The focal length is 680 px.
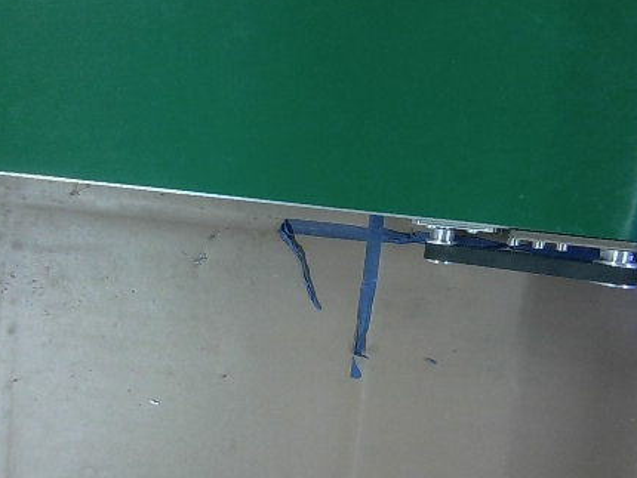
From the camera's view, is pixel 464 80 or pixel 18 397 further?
pixel 18 397

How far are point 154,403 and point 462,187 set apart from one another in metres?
0.264

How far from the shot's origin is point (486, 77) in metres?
0.392

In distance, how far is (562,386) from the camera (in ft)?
1.565

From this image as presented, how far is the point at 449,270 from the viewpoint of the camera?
1.548 ft

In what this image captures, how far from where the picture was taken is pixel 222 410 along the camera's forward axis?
0.484 meters

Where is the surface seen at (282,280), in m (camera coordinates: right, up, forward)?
(-0.025, -0.029, 0.475)

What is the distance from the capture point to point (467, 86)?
1.287 ft

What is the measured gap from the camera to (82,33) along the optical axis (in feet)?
1.296

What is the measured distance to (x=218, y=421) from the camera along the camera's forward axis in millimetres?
485

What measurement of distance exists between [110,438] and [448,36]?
0.355 meters

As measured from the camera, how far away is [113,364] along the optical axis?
48.3 cm

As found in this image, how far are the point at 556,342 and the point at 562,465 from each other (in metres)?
0.090

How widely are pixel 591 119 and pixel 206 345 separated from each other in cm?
28.9

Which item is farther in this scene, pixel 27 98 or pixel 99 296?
pixel 99 296

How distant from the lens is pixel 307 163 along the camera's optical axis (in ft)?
1.305

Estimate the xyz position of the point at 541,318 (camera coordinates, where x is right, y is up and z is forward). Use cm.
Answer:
(15.5, -5.6, 47.3)

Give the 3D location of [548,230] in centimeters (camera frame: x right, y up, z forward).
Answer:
(13.4, 0.5, 39.7)

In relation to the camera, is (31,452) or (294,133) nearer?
(294,133)

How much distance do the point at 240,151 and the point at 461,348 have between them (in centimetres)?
20.8

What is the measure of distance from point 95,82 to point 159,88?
0.037 meters
